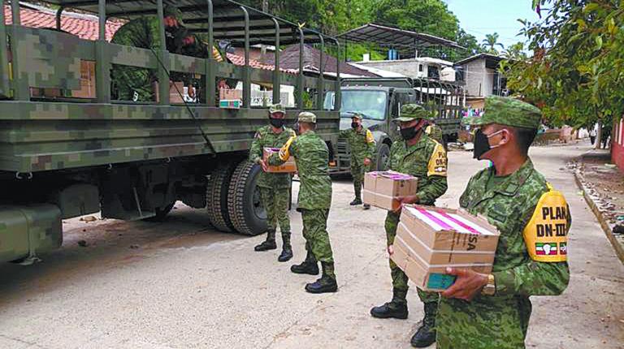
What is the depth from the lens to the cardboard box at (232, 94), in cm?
611.7
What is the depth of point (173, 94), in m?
5.195
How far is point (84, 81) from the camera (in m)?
4.262
